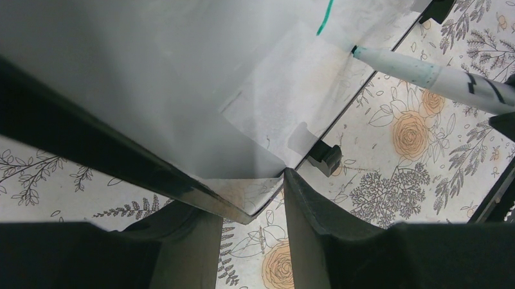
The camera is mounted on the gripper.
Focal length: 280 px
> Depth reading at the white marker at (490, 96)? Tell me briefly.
I'd say 9.3 centimetres.
